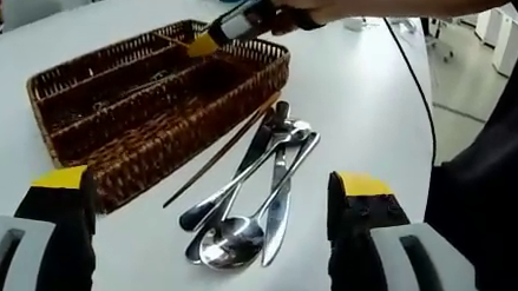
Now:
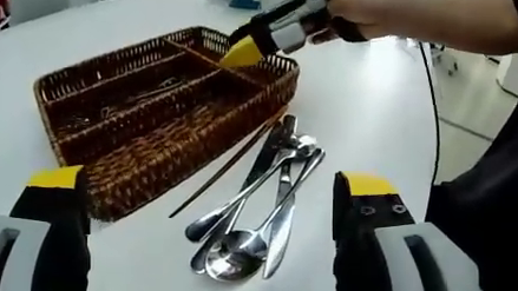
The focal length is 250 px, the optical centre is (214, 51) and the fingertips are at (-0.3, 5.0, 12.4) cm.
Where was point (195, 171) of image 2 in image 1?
[187, 160]
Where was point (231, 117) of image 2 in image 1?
[222, 103]
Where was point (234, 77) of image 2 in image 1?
[225, 65]
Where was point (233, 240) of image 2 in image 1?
[228, 226]
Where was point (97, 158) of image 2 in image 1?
[90, 151]
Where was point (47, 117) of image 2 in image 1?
[40, 113]
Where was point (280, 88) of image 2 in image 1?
[270, 74]
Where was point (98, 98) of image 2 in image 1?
[90, 93]
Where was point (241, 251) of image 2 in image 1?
[236, 237]
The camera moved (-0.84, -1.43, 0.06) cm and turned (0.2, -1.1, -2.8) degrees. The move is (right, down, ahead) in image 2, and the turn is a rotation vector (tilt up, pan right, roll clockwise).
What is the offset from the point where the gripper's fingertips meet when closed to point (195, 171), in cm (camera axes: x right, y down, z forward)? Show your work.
Same point in image 1: (187, 160)
Lens distortion: too large to triangulate
Depth by eye ≈ 24.7 cm
Right of the camera ≈ -2.1 cm
Down from the camera ≈ 12.9 cm
From the fingertips = (right, down, depth) − fingertips = (-2.1, 12.9, 24.7) − (-0.3, 5.0, 12.4) = (-1.8, 7.9, 12.3) cm
Would closing now pinch that exact spot? no
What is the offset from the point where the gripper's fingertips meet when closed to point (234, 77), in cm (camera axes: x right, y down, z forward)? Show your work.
Same point in image 1: (225, 65)
Lens distortion: small
With the camera's turn undone = (225, 65) rotated by (-0.2, 1.1, 2.8) degrees = (229, 67)
Parallax in y = 67 − 77 = -10 px
Pixels from centre = 67 − 51 = 16 px
Depth = (focal length × move down − pixels from centre × move ahead) ÷ parallax = (250 × (-1.43) − 16 × 0.06) ÷ (-10) = (-357.5 − 0.96) ÷ (-10) = -358.46 ÷ (-10) = 35.8 cm
Right of the camera = (x − centre x) × depth ÷ focal length = (234 − 214) × 35.8 ÷ 250 = 2.9 cm
Down from the camera = (y − centre y) × depth ÷ focal length = (77 − 51) × 35.8 ÷ 250 = 3.7 cm
From the fingertips = (right, down, depth) − fingertips = (2.9, 3.7, 35.8) − (-0.3, 5.0, 12.4) = (3.2, -1.3, 23.4) cm
Would closing now pinch that exact spot? no
